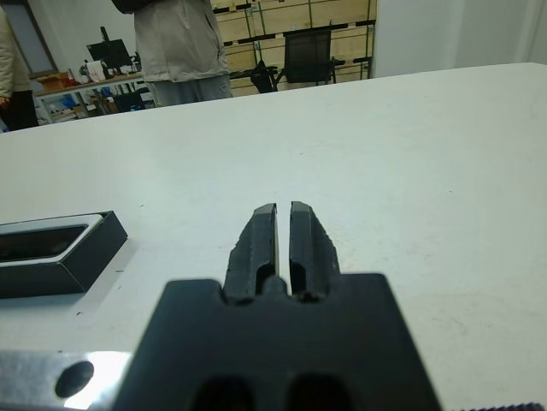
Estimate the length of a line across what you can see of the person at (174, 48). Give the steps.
True size ~ 40.0 cm
Edge pixels: (138, 53), (223, 42)
Size in pixels = sqrt((223 - 138)**2 + (53 - 42)**2) = 86 px
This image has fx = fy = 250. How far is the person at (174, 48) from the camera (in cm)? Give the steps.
Depth = focal length * true size / size in pixels = 250 * 40.0 / 86 = 116.3 cm
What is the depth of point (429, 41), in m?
2.02
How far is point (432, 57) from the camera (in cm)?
206.7
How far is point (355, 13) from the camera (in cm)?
219.1
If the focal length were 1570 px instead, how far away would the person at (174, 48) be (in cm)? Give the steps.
Depth = focal length * true size / size in pixels = 1570 * 40.0 / 86 = 730.2 cm
